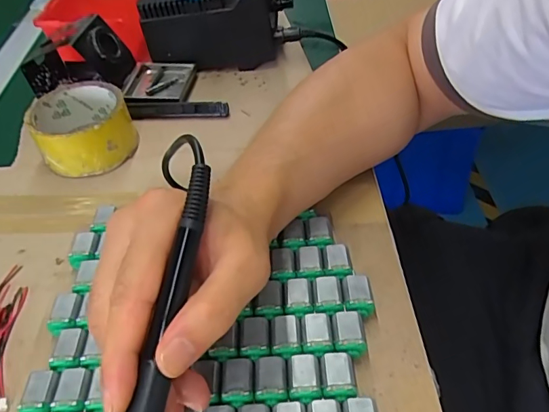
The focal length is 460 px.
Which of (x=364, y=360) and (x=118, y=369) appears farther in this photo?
(x=364, y=360)

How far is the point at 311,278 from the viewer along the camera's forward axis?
313mm

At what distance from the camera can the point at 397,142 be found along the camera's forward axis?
379mm

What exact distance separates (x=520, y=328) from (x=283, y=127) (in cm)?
28.0

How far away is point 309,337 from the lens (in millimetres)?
283

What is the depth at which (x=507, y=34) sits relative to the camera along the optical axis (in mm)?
299

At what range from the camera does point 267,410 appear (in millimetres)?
256

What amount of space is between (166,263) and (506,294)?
1.194ft

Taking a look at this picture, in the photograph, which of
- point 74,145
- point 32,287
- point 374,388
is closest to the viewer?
point 374,388

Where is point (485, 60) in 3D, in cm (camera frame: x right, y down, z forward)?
(14.5, -10.0, 31.7)

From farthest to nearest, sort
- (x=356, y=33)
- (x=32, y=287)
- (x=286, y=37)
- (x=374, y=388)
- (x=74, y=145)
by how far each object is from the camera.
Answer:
(x=356, y=33)
(x=286, y=37)
(x=74, y=145)
(x=32, y=287)
(x=374, y=388)

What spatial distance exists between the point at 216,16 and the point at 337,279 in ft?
1.030

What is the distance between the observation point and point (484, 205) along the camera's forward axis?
1.335 meters

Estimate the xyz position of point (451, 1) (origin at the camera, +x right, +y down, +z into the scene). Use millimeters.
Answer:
(132, -153, 346)

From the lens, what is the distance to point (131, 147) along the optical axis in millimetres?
432

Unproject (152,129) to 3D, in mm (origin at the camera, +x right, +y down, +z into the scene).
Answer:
(-125, -79, 472)

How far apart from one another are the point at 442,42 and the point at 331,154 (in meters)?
0.119

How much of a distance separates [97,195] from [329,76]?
0.722ft

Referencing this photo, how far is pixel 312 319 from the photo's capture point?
29.1 centimetres

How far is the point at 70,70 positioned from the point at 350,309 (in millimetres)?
435

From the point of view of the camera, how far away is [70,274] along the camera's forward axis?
34.8cm

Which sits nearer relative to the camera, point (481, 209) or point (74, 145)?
point (74, 145)

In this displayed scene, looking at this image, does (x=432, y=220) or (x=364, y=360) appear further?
(x=432, y=220)
